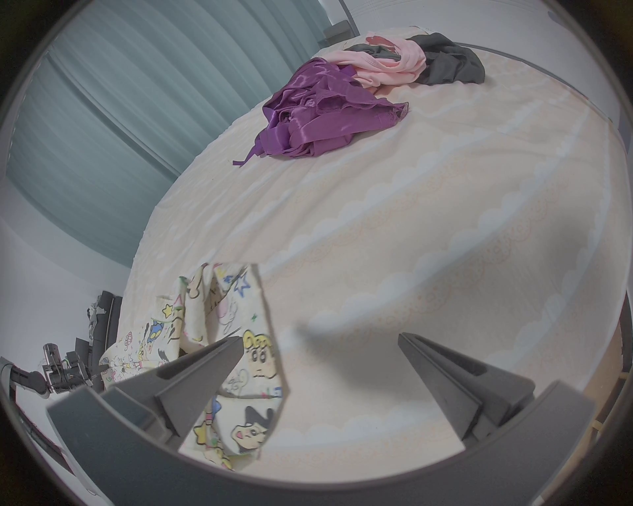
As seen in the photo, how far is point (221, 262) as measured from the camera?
0.205 m

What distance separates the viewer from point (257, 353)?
0.126m

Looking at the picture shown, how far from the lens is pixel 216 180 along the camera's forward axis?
37.9 cm

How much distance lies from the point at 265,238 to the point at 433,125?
236mm

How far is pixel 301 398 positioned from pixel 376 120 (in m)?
0.279

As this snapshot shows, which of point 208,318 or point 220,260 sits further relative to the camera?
point 220,260

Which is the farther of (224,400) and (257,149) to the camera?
(257,149)

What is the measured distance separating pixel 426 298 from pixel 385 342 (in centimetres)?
3.7

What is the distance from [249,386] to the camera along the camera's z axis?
0.112 meters

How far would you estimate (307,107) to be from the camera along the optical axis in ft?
0.625

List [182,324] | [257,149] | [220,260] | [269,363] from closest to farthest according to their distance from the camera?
1. [269,363]
2. [182,324]
3. [220,260]
4. [257,149]

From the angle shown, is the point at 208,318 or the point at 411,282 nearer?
the point at 411,282

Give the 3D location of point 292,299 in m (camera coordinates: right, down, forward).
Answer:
(-0.019, 0.038, 0.139)

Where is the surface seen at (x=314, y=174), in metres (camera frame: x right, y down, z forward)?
(-0.002, -0.093, 0.192)

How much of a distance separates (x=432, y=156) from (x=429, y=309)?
0.458ft

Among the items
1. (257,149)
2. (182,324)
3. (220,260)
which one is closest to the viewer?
(182,324)

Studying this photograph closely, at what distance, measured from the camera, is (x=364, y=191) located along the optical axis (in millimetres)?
150

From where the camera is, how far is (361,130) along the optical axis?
17.2 cm

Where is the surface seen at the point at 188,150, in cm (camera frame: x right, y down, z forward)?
(-103.2, -82.8, 104.4)

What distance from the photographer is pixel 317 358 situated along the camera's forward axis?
0.355ft

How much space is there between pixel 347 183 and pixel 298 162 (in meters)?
0.098

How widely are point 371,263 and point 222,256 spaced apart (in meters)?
0.186

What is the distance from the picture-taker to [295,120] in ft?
0.576
